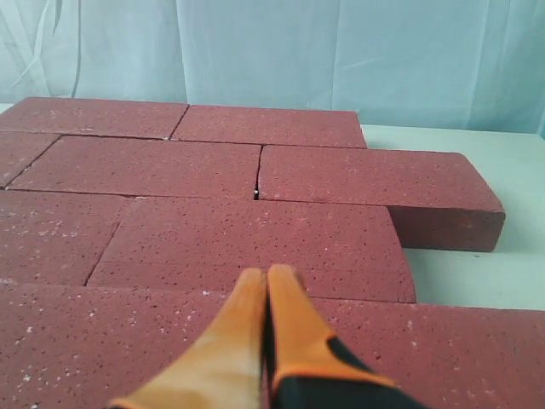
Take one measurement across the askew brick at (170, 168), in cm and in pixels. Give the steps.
Physical size ≈ 23.4 cm
Endpoints: (35, 162), (256, 173)
Size in the image = √((256 − 35)² + (173 − 162)²) = 221 px
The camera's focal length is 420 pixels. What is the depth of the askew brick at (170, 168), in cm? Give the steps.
Distance = focal length × physical size / size in the image = 420 × 23.4 / 221 = 44.5 cm
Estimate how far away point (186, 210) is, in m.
0.380
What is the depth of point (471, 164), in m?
0.462
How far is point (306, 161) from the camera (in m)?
0.462
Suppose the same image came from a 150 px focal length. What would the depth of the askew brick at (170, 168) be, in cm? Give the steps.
Distance = focal length × physical size / size in the image = 150 × 23.4 / 221 = 15.9 cm
